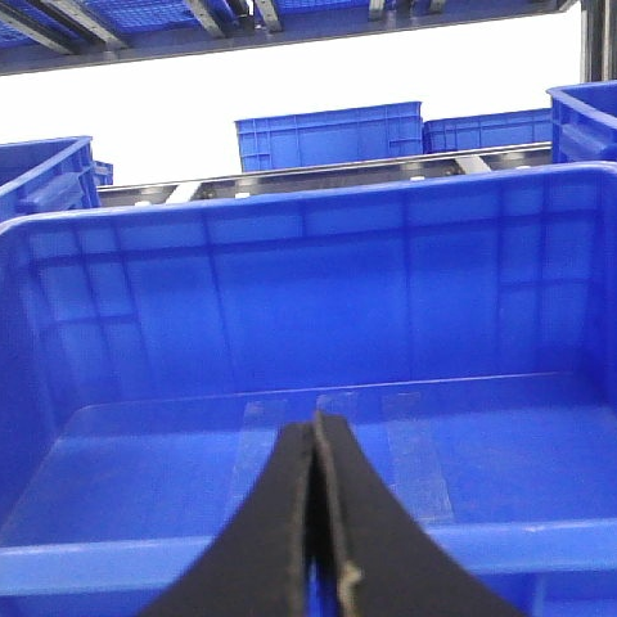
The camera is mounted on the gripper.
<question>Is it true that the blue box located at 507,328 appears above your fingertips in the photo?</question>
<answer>yes</answer>
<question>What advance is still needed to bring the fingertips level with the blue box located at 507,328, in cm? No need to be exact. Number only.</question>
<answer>33</answer>
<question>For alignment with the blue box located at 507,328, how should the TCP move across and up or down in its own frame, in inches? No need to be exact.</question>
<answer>right: 6 / down: 5</answer>
